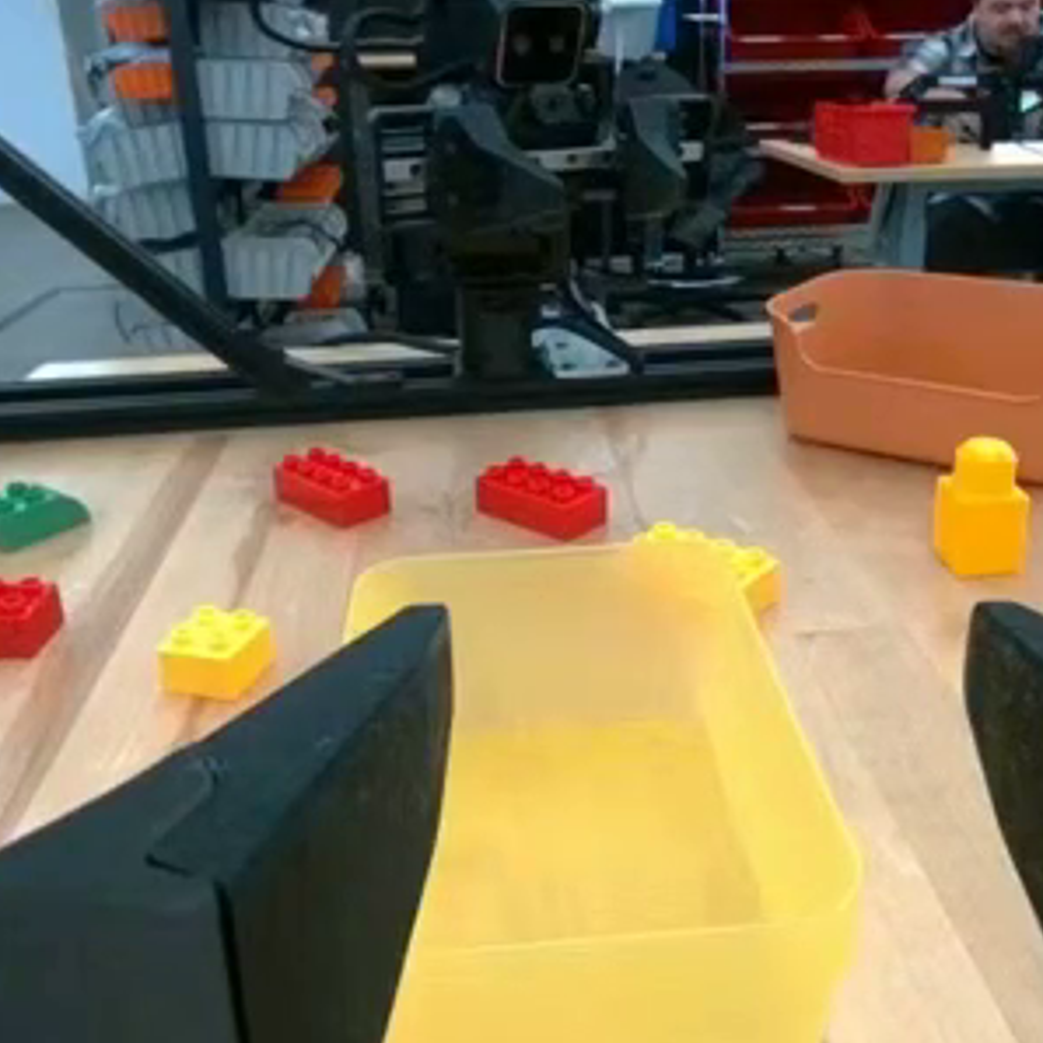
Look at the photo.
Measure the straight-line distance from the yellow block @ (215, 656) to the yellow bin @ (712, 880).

20.4 centimetres

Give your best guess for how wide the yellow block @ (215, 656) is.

3.9 centimetres

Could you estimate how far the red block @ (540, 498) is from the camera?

55.5 centimetres

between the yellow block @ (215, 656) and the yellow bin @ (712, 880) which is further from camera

The yellow block

